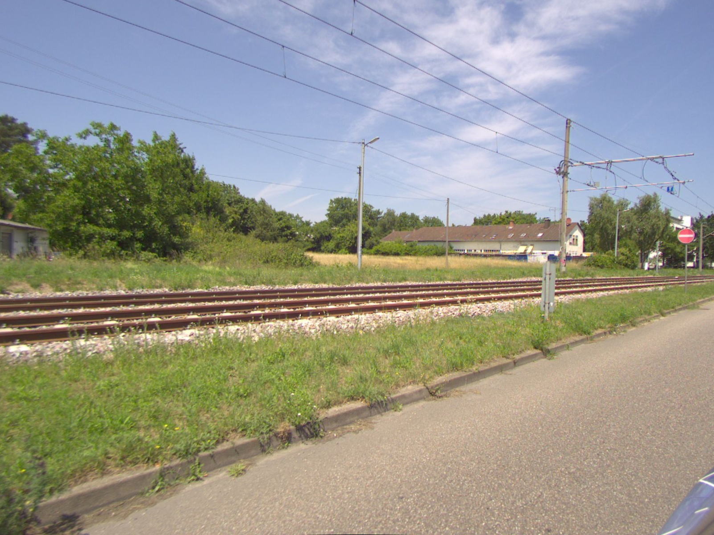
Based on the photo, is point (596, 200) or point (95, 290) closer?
point (95, 290)

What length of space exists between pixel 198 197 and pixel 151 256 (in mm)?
16446

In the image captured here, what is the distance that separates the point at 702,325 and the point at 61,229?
29205mm

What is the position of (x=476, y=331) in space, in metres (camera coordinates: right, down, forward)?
(2.06, 1.06, 7.61)

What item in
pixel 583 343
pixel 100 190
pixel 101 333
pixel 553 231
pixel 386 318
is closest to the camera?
pixel 101 333

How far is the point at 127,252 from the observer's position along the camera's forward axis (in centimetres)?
2639

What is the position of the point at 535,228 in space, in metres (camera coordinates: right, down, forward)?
(29.66, -6.20, 73.59)

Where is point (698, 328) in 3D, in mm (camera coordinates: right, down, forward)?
(7858, 1359, 10192)

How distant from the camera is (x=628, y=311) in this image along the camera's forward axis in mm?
10645

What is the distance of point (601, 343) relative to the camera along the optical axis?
8.21 meters

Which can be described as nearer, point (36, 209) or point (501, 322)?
point (501, 322)

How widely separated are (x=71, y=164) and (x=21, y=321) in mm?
21868

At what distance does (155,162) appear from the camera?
27204 mm

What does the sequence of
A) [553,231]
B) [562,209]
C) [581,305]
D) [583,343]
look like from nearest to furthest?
[583,343]
[581,305]
[562,209]
[553,231]

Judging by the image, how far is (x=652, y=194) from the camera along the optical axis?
232ft

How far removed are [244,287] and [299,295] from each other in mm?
2370

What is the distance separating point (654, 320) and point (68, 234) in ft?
95.3

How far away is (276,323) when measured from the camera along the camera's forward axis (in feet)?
23.9

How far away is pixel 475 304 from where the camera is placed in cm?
1117

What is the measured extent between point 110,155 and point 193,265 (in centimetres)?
1033

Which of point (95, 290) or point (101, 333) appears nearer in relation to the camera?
point (101, 333)

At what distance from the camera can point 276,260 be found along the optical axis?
91.6 feet

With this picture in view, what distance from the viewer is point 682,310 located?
46.0ft
